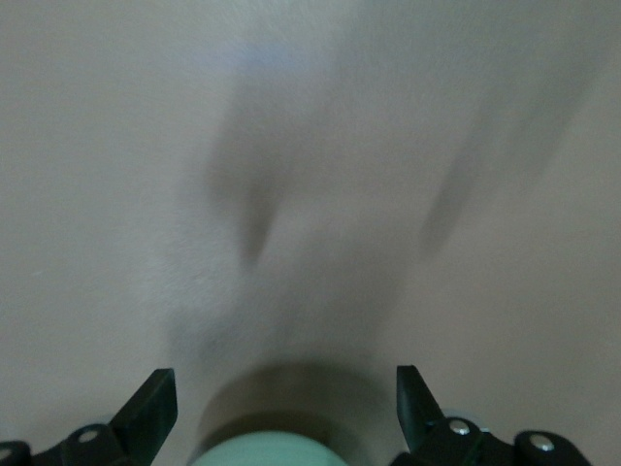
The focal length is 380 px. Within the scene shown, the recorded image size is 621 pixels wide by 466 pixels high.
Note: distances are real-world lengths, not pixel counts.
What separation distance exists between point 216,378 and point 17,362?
0.374ft

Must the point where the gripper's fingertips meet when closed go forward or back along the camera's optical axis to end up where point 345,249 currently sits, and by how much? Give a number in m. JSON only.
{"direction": "forward", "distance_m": 0.035}

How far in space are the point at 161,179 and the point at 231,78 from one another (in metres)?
0.059

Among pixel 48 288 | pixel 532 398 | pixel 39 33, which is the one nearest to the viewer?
pixel 39 33

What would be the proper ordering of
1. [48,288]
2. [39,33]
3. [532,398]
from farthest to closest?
1. [532,398]
2. [48,288]
3. [39,33]

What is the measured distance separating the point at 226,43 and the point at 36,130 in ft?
0.321

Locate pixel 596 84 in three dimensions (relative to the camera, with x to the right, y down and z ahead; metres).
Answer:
(0.134, -0.071, 0.176)

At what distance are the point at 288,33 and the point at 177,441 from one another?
0.246 m

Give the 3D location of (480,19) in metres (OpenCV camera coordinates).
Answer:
(0.074, -0.095, 0.165)

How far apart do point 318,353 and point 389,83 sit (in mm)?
151

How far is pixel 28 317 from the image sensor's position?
0.206 metres

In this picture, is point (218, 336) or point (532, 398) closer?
point (218, 336)

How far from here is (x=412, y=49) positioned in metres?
0.168

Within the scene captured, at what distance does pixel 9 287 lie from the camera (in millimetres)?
199

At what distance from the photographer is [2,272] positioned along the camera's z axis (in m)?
0.196

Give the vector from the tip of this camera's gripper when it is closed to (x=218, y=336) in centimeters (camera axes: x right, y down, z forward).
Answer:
(-4.3, -0.2, 5.0)

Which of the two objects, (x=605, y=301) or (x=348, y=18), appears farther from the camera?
(x=605, y=301)

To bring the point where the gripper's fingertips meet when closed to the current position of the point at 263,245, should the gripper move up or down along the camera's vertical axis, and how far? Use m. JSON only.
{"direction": "up", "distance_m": 0.054}

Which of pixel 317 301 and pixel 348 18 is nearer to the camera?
pixel 348 18

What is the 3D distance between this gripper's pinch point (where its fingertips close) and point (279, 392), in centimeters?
7.5

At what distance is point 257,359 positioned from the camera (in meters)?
0.220

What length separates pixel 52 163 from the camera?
178 mm

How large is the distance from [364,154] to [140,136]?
0.350 ft

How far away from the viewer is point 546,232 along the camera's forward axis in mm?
200

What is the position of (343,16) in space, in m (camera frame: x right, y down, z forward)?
(0.014, -0.095, 0.162)

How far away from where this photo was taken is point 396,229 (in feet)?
0.643

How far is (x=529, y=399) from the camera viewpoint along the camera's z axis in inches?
9.33
